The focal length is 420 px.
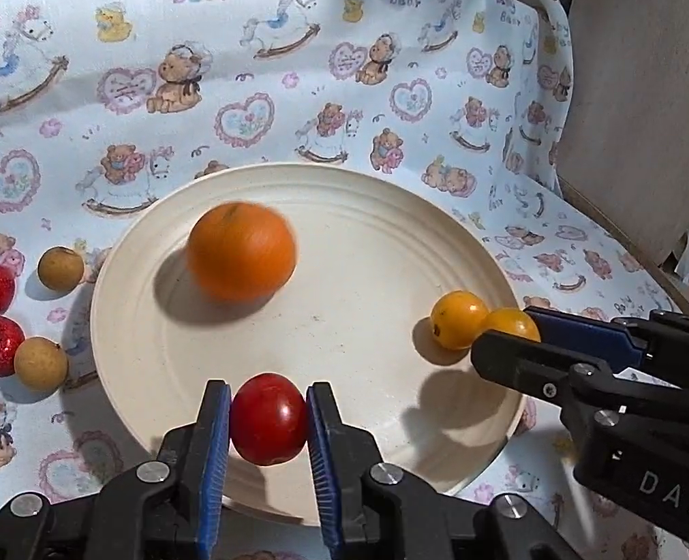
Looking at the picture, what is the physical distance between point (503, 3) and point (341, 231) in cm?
24.9

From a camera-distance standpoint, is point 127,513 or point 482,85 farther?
point 482,85

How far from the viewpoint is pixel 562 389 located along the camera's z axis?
117 mm

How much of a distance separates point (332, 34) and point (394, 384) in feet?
0.617

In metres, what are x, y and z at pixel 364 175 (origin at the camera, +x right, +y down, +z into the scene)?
(0.013, -0.062, 0.244)

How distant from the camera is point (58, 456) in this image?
12.5 cm

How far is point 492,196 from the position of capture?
35.8 centimetres

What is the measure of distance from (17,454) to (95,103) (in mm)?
160

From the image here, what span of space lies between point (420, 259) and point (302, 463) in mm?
134

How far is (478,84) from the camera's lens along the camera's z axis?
0.301 metres

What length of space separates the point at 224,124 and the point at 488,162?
8.76 inches

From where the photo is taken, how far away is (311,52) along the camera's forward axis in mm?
211

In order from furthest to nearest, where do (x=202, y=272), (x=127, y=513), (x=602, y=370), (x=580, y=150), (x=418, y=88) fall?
(x=580, y=150), (x=418, y=88), (x=202, y=272), (x=602, y=370), (x=127, y=513)

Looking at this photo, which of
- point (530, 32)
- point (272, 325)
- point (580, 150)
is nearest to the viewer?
point (272, 325)

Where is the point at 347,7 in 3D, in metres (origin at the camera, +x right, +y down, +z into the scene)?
(0.009, -0.153, 0.201)

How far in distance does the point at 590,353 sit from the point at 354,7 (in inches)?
8.30

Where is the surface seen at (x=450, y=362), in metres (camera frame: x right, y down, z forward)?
(0.051, 0.039, 0.193)

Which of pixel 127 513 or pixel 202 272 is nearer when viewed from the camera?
pixel 127 513

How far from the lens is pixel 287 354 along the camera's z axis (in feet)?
0.580

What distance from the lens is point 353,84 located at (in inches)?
9.75

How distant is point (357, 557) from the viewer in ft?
0.222

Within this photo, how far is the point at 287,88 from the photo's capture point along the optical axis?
0.721 ft

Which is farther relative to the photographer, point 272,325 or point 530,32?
point 530,32
